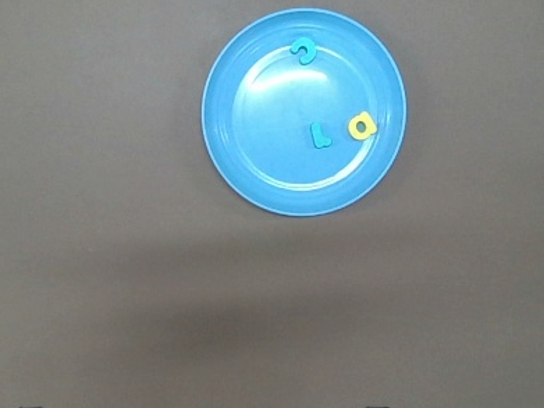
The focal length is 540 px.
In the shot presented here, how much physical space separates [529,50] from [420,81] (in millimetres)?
112

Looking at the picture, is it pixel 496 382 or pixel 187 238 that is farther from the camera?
pixel 496 382

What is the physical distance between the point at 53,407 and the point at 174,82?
0.378 meters

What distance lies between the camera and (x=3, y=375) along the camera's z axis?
1.868 ft

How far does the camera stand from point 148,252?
1.836 feet

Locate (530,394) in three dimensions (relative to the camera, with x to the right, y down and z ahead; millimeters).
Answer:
(287, 213, 610)

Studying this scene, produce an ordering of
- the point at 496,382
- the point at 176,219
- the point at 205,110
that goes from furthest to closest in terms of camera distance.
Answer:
the point at 496,382
the point at 176,219
the point at 205,110

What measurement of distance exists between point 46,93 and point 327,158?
290 millimetres

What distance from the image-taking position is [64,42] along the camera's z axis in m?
0.523

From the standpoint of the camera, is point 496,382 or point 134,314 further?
point 496,382

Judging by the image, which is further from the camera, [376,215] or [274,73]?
[376,215]

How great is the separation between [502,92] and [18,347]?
0.574 metres

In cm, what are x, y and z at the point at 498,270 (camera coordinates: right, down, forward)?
(24.1, 7.1, 58.6)

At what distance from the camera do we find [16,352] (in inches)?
22.31

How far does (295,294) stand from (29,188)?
299 millimetres

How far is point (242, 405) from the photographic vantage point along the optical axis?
591 mm

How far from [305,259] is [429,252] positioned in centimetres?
13.1

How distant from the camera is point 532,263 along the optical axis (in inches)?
23.11

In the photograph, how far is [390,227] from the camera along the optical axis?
571 millimetres

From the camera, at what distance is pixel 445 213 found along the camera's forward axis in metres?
0.573

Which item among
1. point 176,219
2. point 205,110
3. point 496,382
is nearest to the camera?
point 205,110

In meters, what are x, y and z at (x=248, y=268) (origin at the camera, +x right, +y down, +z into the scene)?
(-0.026, 0.068, 0.568)

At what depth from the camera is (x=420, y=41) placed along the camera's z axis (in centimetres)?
54.5
